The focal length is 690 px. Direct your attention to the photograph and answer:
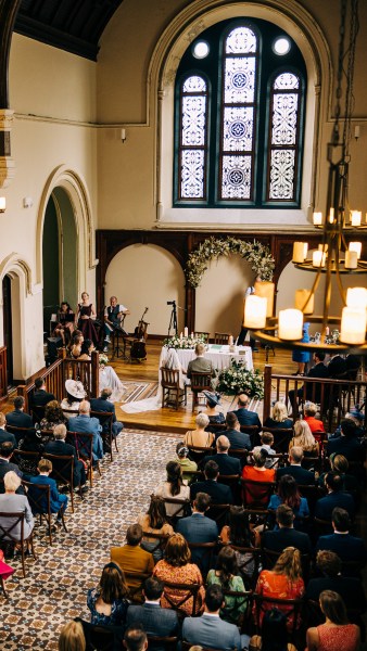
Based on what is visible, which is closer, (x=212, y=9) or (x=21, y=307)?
(x=21, y=307)

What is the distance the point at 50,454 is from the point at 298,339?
406 cm

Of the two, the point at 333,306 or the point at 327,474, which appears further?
the point at 333,306

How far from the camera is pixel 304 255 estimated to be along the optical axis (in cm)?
745

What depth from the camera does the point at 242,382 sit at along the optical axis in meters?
12.1

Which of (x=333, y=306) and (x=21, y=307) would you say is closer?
(x=21, y=307)

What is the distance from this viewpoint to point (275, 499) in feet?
22.2

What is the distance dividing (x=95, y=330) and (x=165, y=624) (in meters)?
10.0

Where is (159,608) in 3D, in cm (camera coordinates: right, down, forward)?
(-18, 206, 507)

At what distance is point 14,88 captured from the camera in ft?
40.1

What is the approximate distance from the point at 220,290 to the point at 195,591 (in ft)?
38.2

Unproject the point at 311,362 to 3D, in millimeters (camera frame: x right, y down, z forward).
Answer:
(2503, 735, 13633)

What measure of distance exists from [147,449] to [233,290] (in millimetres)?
6941

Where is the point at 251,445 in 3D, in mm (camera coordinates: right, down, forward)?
(867, 1533, 8875)

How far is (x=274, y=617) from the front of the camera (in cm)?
456

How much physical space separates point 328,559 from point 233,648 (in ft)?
3.14

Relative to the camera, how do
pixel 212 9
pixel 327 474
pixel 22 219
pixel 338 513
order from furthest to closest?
1. pixel 212 9
2. pixel 22 219
3. pixel 327 474
4. pixel 338 513

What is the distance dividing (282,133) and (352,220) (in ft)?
26.3

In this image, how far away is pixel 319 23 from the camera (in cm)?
1492

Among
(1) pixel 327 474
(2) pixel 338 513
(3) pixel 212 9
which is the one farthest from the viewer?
(3) pixel 212 9

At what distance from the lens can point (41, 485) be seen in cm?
732

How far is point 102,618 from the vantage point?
16.9ft

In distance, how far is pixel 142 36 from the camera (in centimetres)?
1576
